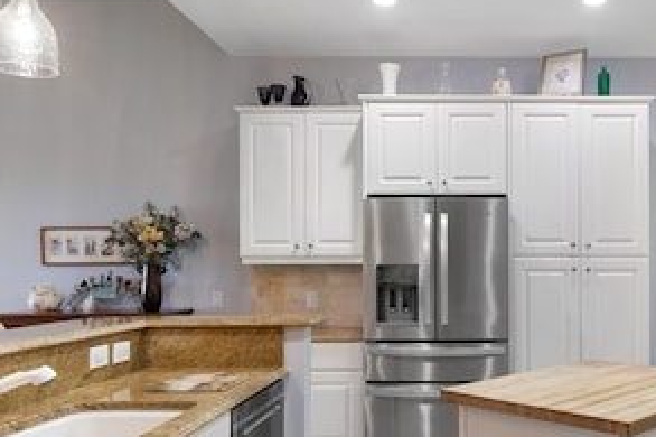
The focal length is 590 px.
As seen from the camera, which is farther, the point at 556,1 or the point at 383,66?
the point at 383,66

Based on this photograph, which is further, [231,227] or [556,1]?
[231,227]

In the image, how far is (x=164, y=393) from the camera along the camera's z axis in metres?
2.29

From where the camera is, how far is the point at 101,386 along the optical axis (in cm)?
249

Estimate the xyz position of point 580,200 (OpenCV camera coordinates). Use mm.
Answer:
(1675, -124, 3639)

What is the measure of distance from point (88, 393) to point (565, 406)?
1715mm

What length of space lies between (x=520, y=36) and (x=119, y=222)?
321cm

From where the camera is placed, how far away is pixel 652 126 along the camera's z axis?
4.12 m

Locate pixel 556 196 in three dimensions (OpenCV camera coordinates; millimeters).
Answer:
(1516, -152, 3681)

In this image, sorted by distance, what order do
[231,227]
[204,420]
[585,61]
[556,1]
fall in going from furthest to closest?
[231,227], [585,61], [556,1], [204,420]

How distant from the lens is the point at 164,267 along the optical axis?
4799 mm

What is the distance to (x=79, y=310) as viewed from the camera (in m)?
4.85

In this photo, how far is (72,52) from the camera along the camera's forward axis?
515cm

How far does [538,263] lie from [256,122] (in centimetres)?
218

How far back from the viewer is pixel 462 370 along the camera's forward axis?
11.6 ft

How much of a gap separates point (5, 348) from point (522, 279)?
9.04 feet

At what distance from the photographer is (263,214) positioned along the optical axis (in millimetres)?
4341

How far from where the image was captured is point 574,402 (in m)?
1.62

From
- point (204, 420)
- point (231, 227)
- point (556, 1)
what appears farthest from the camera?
point (231, 227)

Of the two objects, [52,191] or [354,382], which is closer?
[354,382]

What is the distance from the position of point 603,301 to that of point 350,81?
8.13ft

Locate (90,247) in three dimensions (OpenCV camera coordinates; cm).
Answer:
(-171, 25, 502)

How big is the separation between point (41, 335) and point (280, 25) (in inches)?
100
